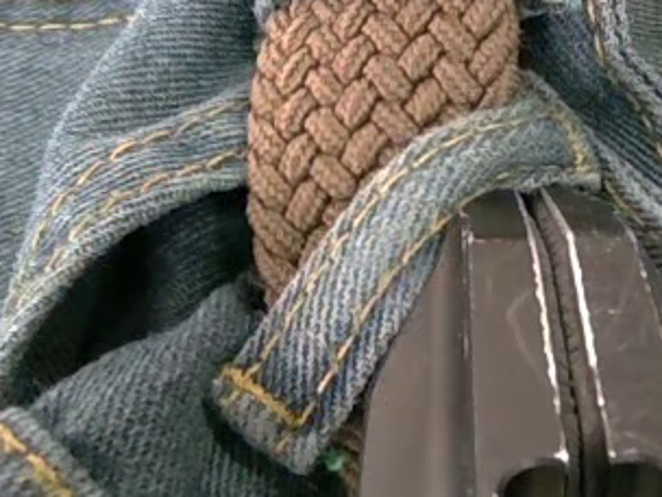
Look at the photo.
### Point to the belt, then give the depth in centimetres.
x=401, y=9, 9 centimetres

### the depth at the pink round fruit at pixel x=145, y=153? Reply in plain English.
There isn't a pink round fruit in this view.

### Report the depth value at the point at x=297, y=301. Reply in plain English.
From the viewpoint of this photo, the point at x=297, y=301 is 8 centimetres away.

### Does the point at x=142, y=297 lie beyond 20 centimetres of the camera? (yes/no)
no

